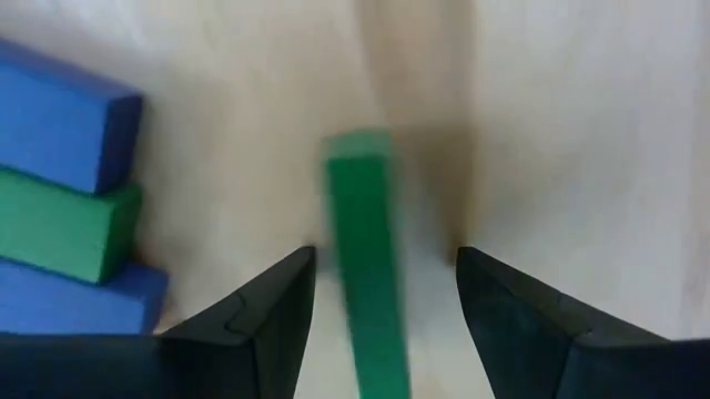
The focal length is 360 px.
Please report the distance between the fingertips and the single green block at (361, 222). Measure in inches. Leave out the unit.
0.9
